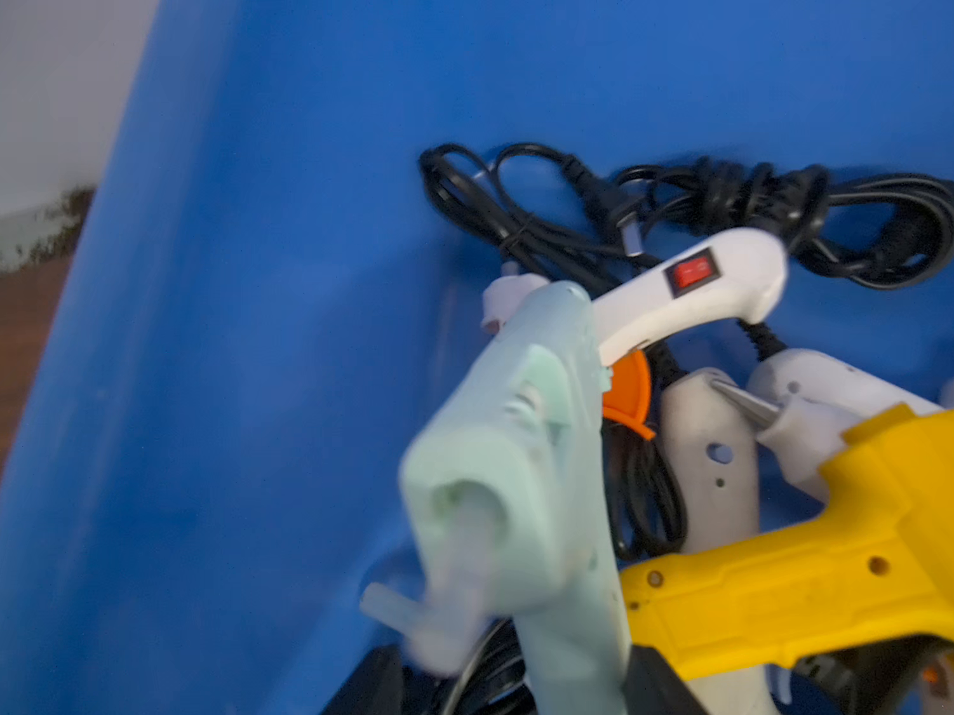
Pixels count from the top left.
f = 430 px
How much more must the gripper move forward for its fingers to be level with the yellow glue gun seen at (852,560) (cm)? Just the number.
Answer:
2.5
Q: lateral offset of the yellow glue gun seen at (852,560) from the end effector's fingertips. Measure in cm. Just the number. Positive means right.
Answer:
+9.5
